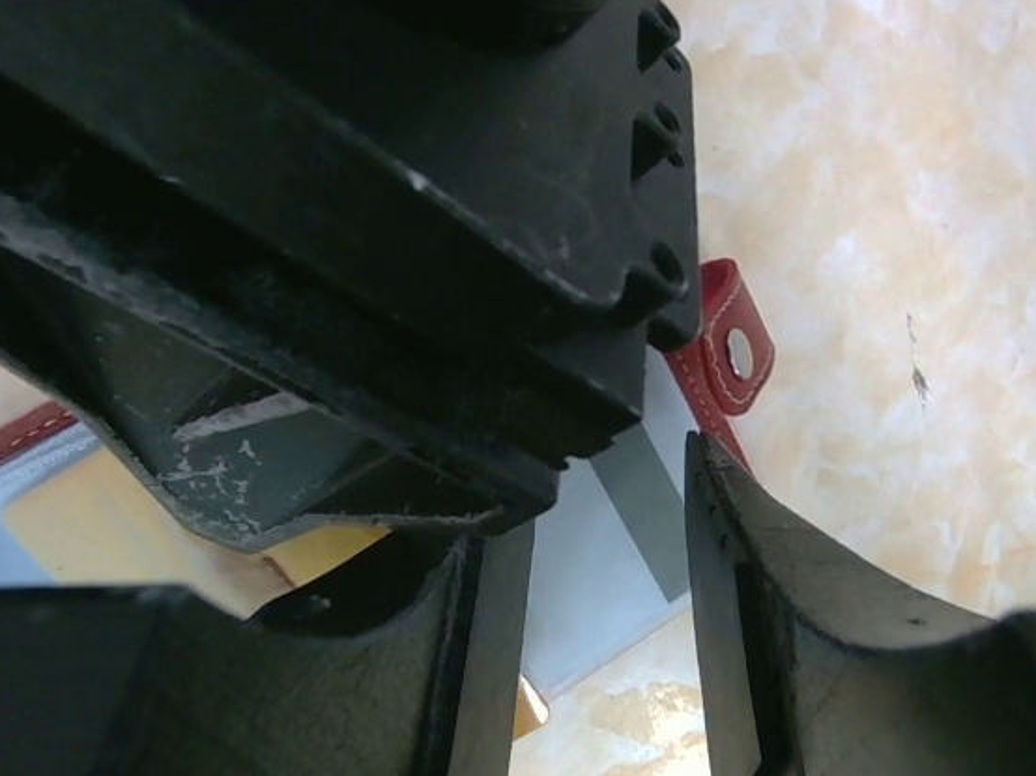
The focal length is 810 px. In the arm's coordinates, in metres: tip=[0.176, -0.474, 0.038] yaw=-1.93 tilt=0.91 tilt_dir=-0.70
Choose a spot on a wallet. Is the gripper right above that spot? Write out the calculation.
Wallet: at (728, 346)
Where the gripper would land: (559, 433)
Error right in the image ≈ 0.024 m
Error up in the image ≈ 0.020 m
Image right, in the arm's axes = (cos(yaw), sin(yaw)) = (cos(-1.93), sin(-1.93)) = (-0.352, -0.936)
Image up, in the arm's axes = (-sin(yaw), cos(yaw)) = (0.936, -0.352)
Move = error right * image right + error up * image up = 0.024 * (-0.352, -0.936) + 0.020 * (0.936, -0.352) = (0.010, -0.030) m
Goal = tip + move = (0.176, -0.474) + (0.010, -0.030) = (0.186, -0.504) m
Length of the move = sqrt(0.010^2 + (-0.030)^2) = 0.032 m
Lined up (within 0.02 m)? 0.032 >= 0.02, so no
